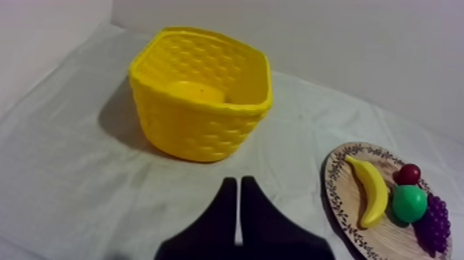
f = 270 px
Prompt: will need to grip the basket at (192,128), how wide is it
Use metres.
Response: Best guess: 0.177 metres.

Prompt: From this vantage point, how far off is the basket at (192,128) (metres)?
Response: Its depth is about 0.321 metres.

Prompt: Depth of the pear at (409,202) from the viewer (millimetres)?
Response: Roughly 369 millimetres.

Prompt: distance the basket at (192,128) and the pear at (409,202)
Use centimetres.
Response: They're about 37.4 centimetres apart.

